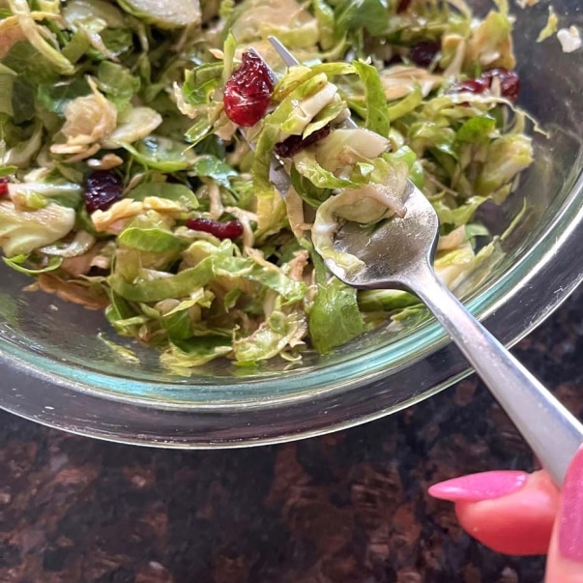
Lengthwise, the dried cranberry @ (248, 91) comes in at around 1.5 cm.
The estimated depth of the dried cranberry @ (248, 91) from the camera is 22.6 cm.
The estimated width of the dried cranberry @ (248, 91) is 1.0 cm.
